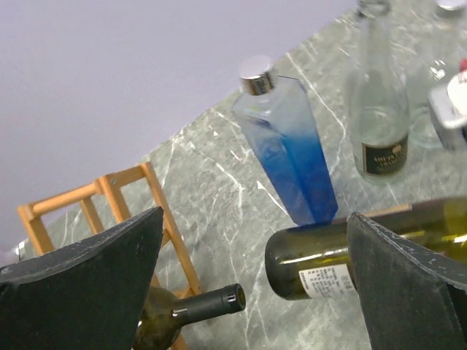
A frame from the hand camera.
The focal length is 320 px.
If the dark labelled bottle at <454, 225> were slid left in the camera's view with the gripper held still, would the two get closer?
yes
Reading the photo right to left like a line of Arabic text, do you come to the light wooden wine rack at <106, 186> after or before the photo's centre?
after
